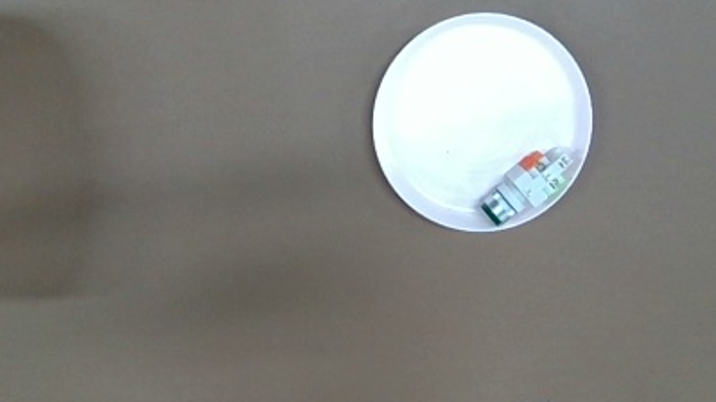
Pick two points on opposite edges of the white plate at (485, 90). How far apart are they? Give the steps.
Real size: about 18.4 cm
Opposite edges: (482, 13), (482, 230)
Size in pixels = 230 - 13 = 217 px
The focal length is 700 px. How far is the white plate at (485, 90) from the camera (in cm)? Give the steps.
Distance from the camera = focal length * real size / size in pixels = 700 * 18.4 / 217 = 59.4 cm
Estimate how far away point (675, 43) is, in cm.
58.9
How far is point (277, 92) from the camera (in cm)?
59.9
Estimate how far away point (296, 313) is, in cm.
62.9
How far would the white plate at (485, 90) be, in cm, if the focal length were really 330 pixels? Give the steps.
Distance from the camera = focal length * real size / size in pixels = 330 * 18.4 / 217 = 28.0 cm
